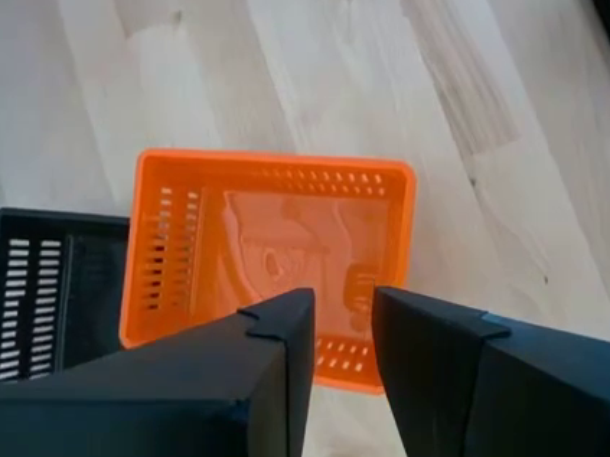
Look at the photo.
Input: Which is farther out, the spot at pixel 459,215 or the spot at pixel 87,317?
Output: The spot at pixel 87,317
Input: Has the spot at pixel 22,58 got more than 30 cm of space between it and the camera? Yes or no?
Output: Yes
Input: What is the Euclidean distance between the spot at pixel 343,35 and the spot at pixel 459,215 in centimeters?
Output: 14.8 cm
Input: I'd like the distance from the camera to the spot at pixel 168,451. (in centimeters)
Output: 3.5 cm
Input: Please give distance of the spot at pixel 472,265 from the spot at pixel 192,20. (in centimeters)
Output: 27.0 cm
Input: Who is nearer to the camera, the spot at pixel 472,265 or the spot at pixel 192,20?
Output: The spot at pixel 472,265
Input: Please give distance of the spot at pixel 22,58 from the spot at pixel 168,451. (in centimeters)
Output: 45.4 cm
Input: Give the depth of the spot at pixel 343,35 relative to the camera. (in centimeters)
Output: 32.6 cm
